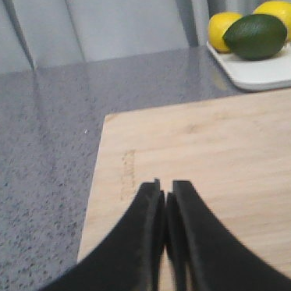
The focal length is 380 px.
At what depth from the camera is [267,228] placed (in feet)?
0.662

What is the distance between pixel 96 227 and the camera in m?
0.223

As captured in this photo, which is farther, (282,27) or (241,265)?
(282,27)

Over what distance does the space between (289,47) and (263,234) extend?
429mm

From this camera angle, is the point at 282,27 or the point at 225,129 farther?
the point at 282,27

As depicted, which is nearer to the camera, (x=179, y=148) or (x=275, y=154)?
(x=275, y=154)

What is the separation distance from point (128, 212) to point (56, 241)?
0.544 ft

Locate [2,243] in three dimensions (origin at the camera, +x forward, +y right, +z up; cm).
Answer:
(25.4, -9.0, -6.1)

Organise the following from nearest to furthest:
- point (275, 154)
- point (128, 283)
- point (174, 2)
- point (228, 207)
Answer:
point (128, 283)
point (228, 207)
point (275, 154)
point (174, 2)

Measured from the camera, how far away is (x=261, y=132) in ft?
0.976

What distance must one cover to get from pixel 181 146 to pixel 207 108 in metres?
0.077

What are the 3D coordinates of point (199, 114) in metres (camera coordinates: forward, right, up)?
(0.346, 0.050, 0.028)

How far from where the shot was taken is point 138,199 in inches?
3.94

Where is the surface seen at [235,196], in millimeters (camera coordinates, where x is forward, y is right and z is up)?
(229, 54, -31)

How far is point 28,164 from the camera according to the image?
34.5 centimetres

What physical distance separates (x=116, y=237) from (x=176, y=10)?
0.602m

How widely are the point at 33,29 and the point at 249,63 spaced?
35.1 cm

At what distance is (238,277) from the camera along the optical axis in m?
0.065

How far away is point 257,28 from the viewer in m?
0.485

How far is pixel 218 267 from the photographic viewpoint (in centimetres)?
6.8

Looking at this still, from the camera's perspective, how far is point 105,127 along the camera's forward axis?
35.0 centimetres

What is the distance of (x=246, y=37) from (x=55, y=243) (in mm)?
369

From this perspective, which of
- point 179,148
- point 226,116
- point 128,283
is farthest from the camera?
point 226,116
